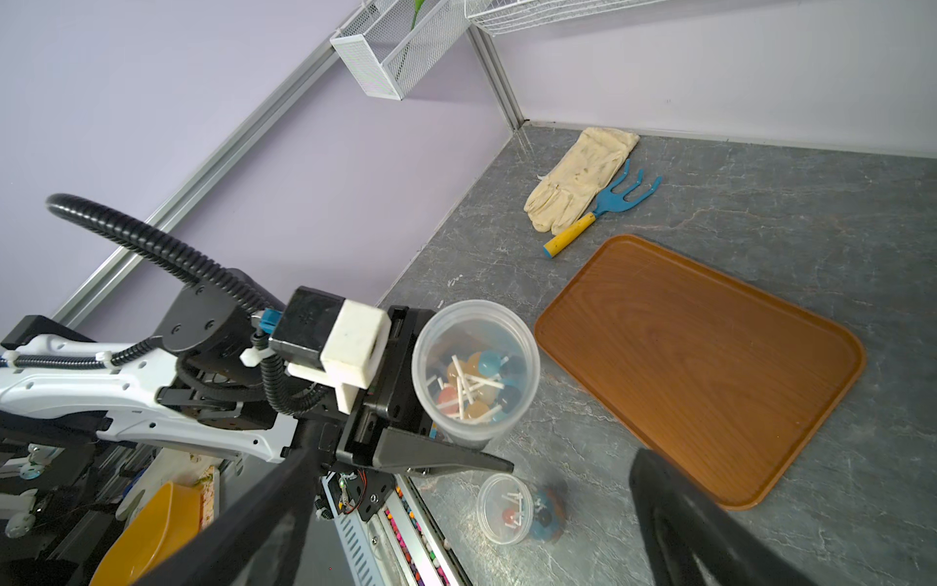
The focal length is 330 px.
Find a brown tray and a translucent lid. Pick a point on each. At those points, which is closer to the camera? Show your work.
Brown tray: at (720, 371), depth: about 37.7 cm
Translucent lid: at (505, 503), depth: about 31.7 cm
Compare the depths: 31.7 < 37.7
Answer: translucent lid
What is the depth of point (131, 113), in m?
0.49
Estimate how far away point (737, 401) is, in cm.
35.7
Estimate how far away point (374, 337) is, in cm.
15.0
